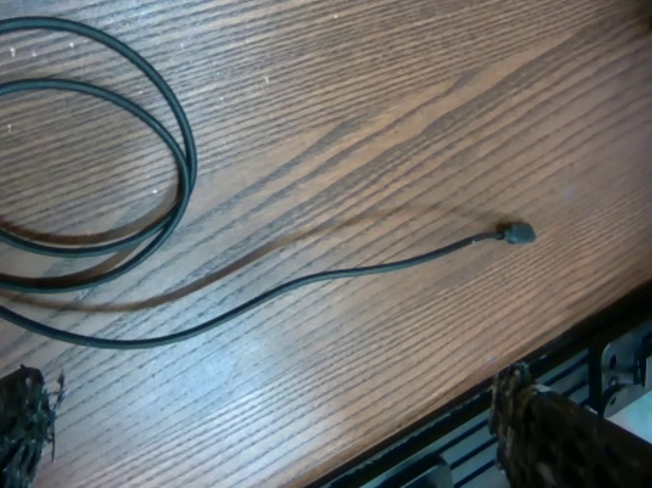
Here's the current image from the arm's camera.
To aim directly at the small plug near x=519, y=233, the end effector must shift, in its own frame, down.
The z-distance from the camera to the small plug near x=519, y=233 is 28 cm.
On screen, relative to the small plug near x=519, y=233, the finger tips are lower.
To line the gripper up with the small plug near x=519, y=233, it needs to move 14 cm to the right.
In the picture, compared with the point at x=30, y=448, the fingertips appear higher.
